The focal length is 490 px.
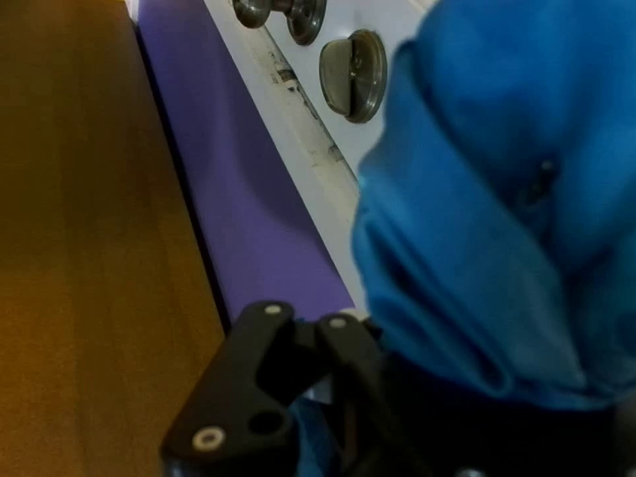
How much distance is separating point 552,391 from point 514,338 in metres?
0.013

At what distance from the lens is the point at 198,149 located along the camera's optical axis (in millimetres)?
788

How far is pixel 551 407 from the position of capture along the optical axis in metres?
0.091

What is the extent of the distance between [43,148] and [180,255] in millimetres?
301

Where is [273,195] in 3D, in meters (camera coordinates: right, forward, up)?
(-0.045, 0.509, 0.044)

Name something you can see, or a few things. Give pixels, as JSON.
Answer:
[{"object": "umbrella", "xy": [520, 199]}]

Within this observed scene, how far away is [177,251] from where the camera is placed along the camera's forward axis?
740 millimetres

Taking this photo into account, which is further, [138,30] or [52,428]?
[138,30]

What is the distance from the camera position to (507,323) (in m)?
0.088

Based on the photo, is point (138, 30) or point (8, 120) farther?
point (138, 30)

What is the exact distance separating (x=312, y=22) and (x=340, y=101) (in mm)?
102

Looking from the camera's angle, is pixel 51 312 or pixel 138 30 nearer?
pixel 51 312

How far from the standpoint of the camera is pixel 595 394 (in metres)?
0.088

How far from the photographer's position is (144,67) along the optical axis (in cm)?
107.5

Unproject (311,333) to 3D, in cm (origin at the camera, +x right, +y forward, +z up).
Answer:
(-0.2, 13.3, -2.6)

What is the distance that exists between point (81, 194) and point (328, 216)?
54.5cm

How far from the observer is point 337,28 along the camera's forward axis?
377mm

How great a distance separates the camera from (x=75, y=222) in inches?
28.50
